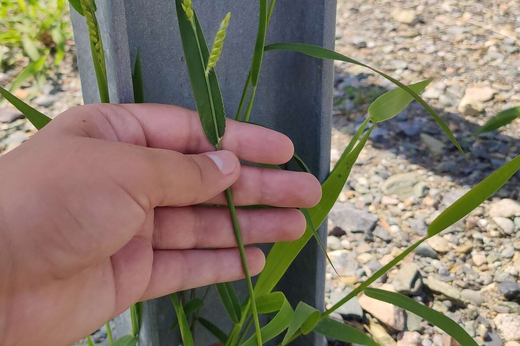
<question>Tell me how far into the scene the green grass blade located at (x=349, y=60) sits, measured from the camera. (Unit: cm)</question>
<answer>52</answer>
